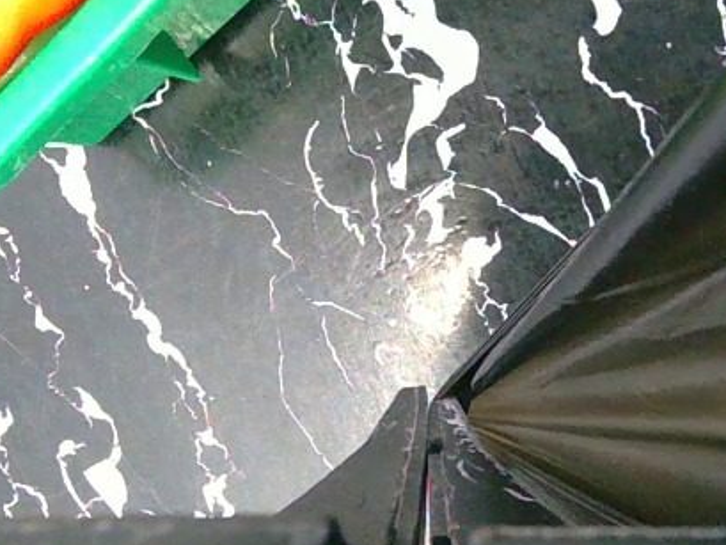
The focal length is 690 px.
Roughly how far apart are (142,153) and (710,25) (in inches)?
7.01

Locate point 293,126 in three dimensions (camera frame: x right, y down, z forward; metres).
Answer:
(-0.021, -0.045, 0.223)

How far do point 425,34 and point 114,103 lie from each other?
0.308 feet

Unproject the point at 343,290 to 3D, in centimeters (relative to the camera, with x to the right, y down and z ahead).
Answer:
(-0.6, 0.6, 22.5)

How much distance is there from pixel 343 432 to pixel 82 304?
10.2 cm

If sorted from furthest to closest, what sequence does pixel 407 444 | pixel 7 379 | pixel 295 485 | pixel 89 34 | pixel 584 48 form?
pixel 7 379, pixel 295 485, pixel 584 48, pixel 89 34, pixel 407 444

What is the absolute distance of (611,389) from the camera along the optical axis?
0.547 ft

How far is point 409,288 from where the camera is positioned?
8.63 inches

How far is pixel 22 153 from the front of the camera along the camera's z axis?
18.3 centimetres

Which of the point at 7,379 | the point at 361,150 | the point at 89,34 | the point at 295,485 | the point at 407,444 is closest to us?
the point at 407,444

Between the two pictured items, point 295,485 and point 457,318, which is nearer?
point 457,318

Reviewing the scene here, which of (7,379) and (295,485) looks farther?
(7,379)

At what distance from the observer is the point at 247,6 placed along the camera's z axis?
22.2 centimetres

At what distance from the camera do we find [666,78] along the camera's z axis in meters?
0.19

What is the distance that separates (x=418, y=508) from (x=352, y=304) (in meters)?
0.14

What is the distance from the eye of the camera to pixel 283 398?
0.773 ft

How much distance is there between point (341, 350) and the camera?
22.8 centimetres

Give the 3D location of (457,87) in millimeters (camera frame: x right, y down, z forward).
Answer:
(28, -55, 208)

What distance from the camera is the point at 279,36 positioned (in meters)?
0.22

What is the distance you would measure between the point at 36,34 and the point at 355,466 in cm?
13.2

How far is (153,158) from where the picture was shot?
9.32 inches

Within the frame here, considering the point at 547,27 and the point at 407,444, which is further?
the point at 547,27

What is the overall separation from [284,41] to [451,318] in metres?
0.10
